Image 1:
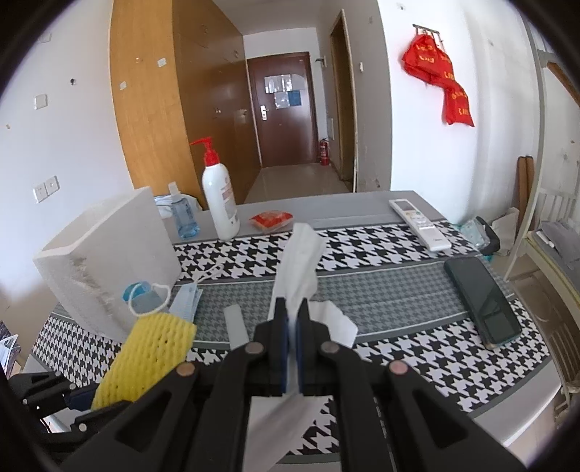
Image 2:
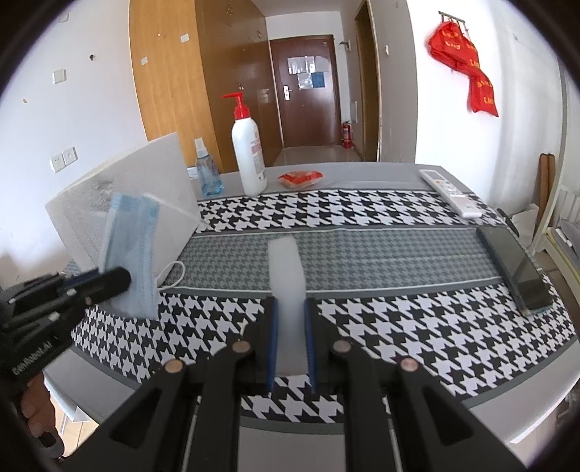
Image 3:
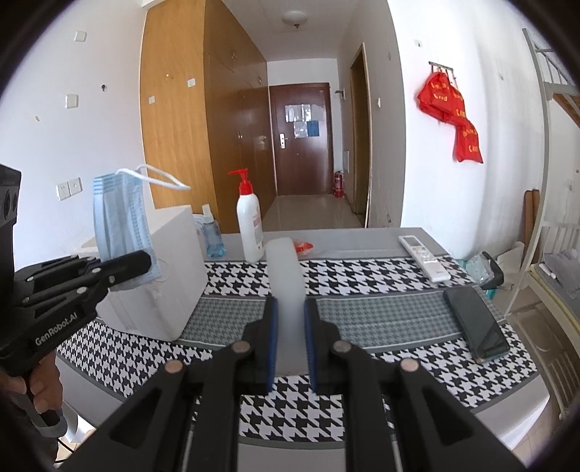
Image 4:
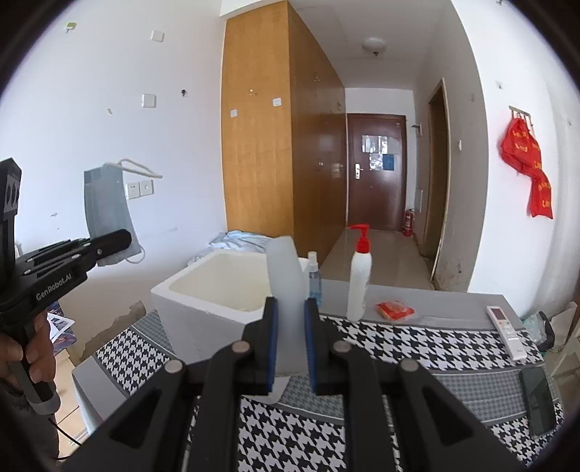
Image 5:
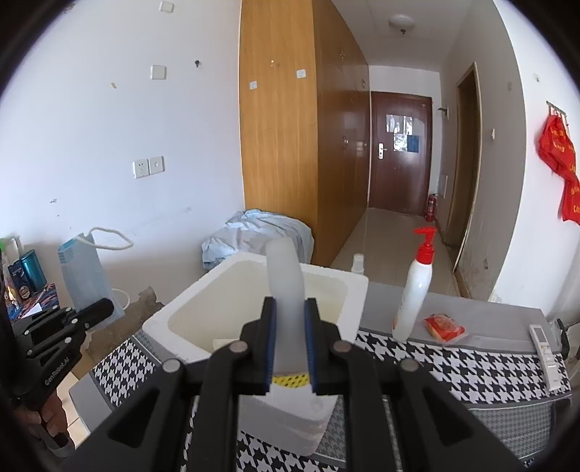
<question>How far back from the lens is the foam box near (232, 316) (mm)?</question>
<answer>269mm.</answer>
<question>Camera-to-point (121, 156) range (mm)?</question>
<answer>746mm, roughly.</answer>
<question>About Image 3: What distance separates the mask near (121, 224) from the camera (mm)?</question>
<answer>126mm or so.</answer>
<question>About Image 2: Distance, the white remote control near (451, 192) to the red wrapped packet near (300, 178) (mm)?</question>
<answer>About 285mm.</answer>
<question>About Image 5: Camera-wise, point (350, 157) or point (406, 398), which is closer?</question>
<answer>Point (406, 398).</answer>
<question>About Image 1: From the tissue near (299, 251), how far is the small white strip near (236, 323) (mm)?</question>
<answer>Approximately 169mm.</answer>
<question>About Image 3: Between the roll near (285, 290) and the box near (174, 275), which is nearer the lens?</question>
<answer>The closer one is the roll.</answer>
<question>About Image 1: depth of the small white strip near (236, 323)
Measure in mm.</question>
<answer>It's 259mm away.</answer>
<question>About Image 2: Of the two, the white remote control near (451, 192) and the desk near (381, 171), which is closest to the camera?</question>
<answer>The white remote control.</answer>
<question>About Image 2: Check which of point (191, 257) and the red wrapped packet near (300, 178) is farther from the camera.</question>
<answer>The red wrapped packet near (300, 178), it's more distant.</answer>
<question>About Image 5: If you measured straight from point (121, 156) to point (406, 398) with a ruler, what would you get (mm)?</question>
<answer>That's roughly 1173mm.</answer>
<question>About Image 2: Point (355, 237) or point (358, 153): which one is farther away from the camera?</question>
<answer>It would be point (358, 153).</answer>
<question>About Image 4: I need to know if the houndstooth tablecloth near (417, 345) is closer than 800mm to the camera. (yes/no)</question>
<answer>yes</answer>
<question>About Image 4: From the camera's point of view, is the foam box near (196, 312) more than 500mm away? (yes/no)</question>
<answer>no</answer>
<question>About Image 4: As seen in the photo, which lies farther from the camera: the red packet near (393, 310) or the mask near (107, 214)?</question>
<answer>The red packet is more distant.</answer>
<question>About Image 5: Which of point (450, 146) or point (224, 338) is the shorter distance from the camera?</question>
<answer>Point (224, 338) is closer.</answer>
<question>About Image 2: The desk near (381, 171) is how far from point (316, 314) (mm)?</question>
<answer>About 447mm, straight-line.</answer>
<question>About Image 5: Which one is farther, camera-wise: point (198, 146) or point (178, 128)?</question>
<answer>Point (198, 146), I'd say.</answer>
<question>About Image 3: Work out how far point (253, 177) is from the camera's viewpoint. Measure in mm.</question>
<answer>It's roughly 2459mm from the lens.</answer>
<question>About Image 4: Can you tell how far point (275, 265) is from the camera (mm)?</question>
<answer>Its depth is about 144mm.</answer>
